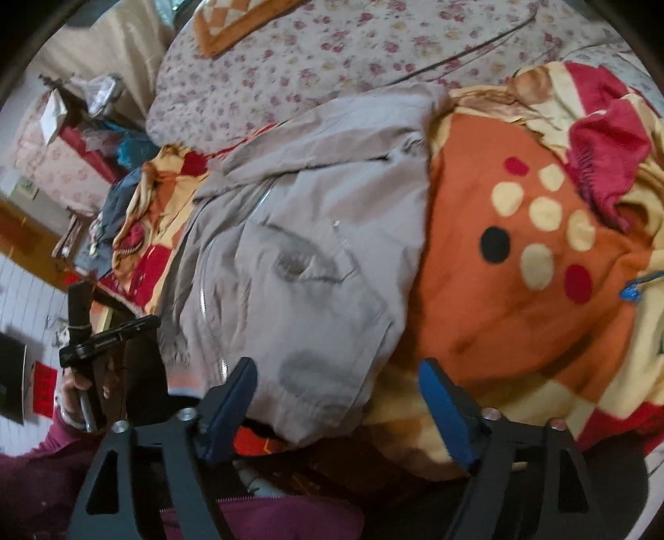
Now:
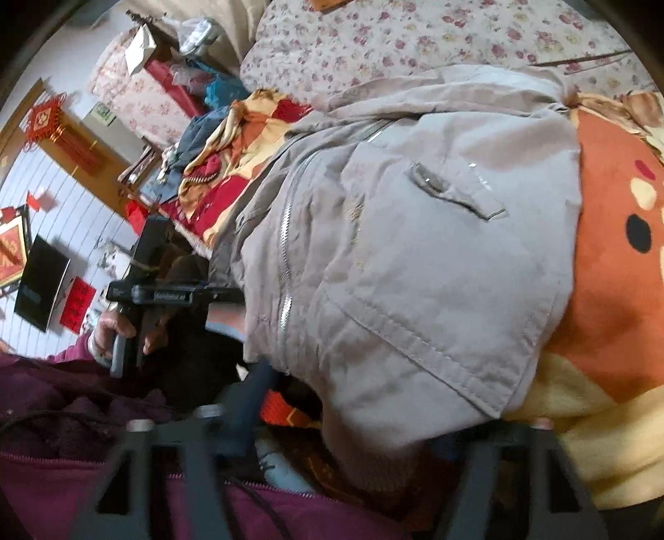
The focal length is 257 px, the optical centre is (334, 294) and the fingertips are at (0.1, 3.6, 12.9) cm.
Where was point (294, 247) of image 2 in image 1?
[214, 325]
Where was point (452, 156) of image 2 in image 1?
[320, 218]
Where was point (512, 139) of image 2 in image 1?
[367, 191]
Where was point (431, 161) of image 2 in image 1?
[303, 228]
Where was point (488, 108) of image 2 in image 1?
[350, 156]
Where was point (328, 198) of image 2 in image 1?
[227, 285]
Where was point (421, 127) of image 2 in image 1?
[295, 191]
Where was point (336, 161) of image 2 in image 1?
[229, 249]
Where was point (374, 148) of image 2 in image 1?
[255, 232]
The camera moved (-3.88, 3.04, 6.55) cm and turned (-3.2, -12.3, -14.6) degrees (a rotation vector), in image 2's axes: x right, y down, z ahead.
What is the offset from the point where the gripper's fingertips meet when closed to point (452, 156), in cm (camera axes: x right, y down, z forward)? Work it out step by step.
In image 1: (320, 218)
Lens distortion: too large to triangulate
Depth ≈ 17.6 cm
Right of the camera ≈ 10.0 cm
Down from the camera ≈ -11.6 cm
Offset = (right, down, depth) - fingertips = (10.0, -11.6, 17.6) - (0.1, 3.6, 12.9) = (9.9, -15.2, 4.7) cm
Between the fingers? no
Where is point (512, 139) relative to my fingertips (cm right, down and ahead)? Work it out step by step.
In image 1: (367, 191)
Lens distortion: too large to triangulate
Depth ≈ 13.3 cm
Right of the camera ≈ 13.6 cm
Down from the camera ≈ -11.8 cm
Offset = (right, down, depth) - fingertips = (13.6, -11.8, 13.3) - (0.1, 3.6, 12.9) = (13.5, -15.4, 0.4) cm
Between the fingers? no
